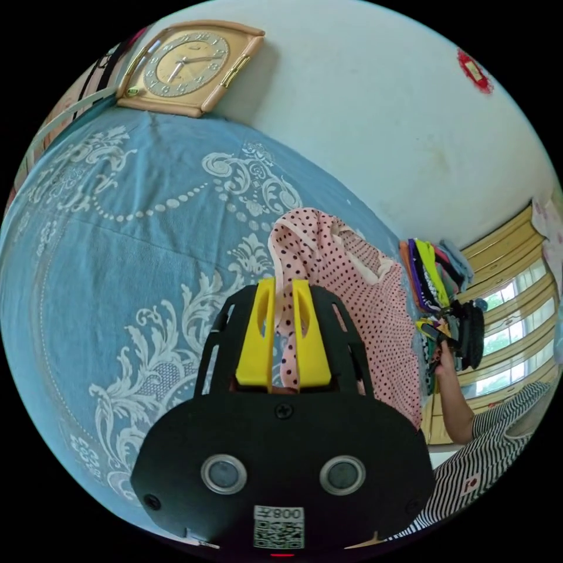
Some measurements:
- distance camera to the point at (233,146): 394 millimetres
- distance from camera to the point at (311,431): 41 millimetres
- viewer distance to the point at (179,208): 243 millimetres
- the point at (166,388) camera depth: 149 millimetres
